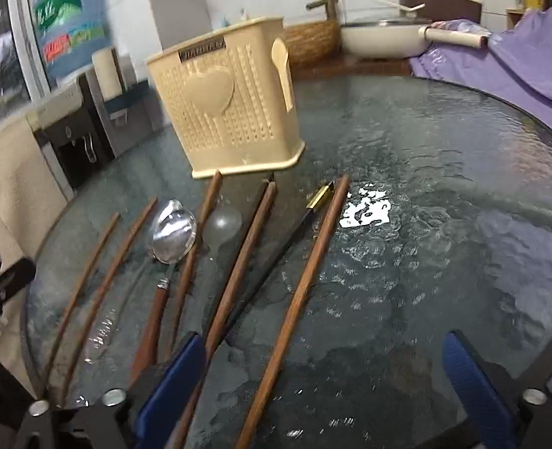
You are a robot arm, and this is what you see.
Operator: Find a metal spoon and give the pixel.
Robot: 174,234
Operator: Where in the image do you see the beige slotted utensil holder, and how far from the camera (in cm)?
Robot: 229,109, 29.6 cm
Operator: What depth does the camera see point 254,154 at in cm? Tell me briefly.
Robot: Depth: 32.4 cm.
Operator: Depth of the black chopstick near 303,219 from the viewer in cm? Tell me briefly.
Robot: 23.6 cm from the camera.
